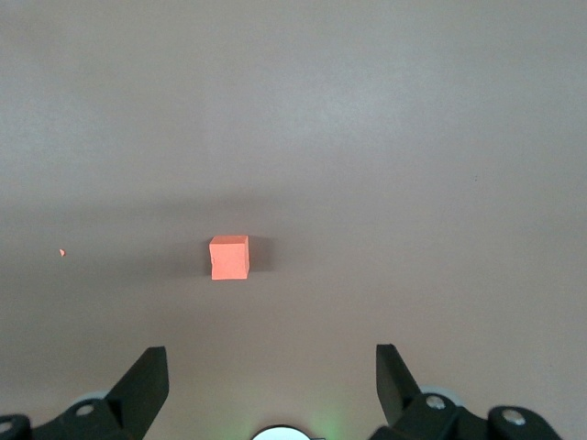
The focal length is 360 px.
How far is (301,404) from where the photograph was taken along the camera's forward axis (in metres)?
0.73

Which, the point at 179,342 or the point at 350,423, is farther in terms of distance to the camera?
the point at 350,423

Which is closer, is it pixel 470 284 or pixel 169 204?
pixel 169 204

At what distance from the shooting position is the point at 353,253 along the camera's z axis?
2.151 feet

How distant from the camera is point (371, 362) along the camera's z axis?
27.97 inches

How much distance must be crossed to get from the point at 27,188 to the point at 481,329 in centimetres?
88.7

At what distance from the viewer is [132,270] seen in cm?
65.7

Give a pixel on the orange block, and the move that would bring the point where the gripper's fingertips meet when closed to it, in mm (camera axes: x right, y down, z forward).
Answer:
(229,258), offset (-99, 3, 426)

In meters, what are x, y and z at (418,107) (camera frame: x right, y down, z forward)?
(0.207, -0.192, 0.596)

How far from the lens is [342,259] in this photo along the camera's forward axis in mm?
658

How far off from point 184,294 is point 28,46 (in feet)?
1.59

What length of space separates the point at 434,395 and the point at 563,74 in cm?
69.3

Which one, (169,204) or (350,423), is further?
(350,423)

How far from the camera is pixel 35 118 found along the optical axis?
590 mm

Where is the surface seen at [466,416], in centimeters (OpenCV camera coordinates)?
(5.0, 5.8, 10.4)

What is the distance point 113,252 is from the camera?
64.8 centimetres

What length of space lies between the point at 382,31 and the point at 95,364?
2.659ft

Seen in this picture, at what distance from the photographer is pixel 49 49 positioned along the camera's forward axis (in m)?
0.57
